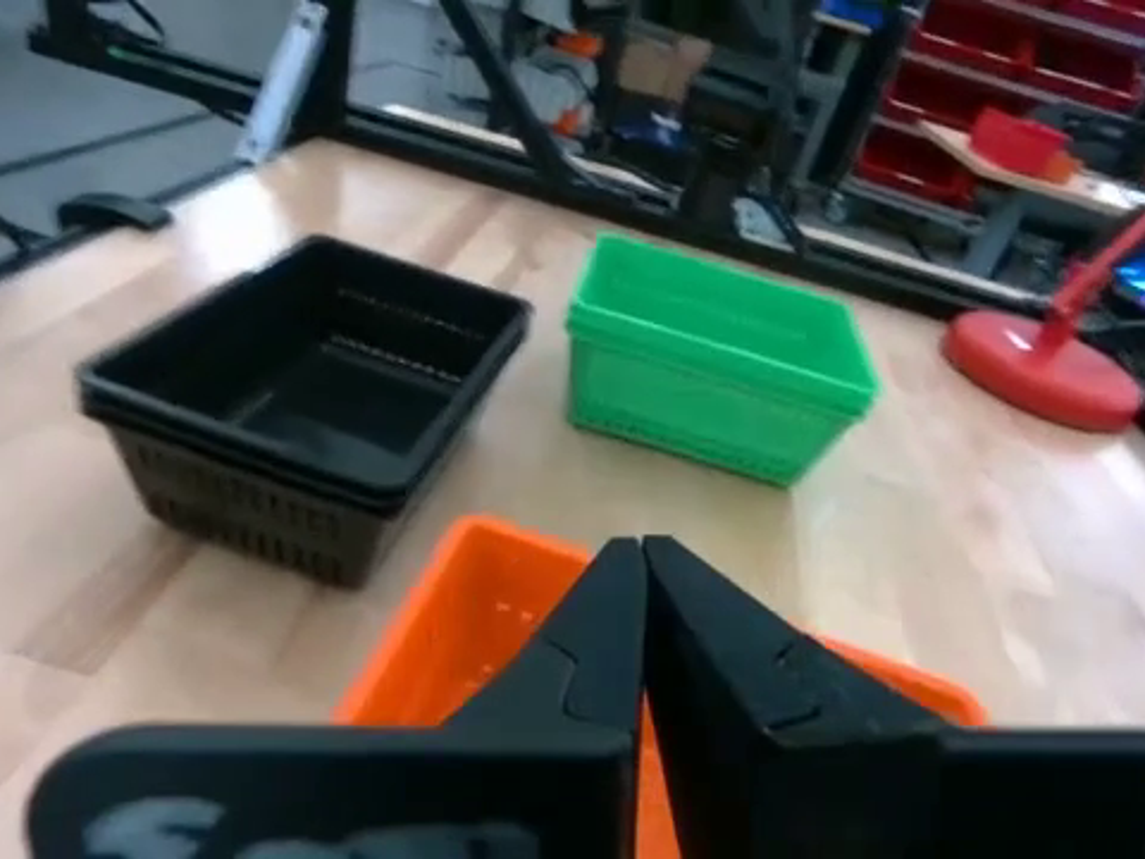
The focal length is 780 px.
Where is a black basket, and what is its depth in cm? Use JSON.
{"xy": [285, 404], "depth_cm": 34.1}
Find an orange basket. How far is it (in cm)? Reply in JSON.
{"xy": [502, 571], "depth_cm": 22.1}
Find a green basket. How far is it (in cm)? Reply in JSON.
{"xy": [719, 361], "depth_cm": 35.4}
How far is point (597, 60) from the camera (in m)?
3.26
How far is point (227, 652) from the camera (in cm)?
24.4
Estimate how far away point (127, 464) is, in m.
0.25
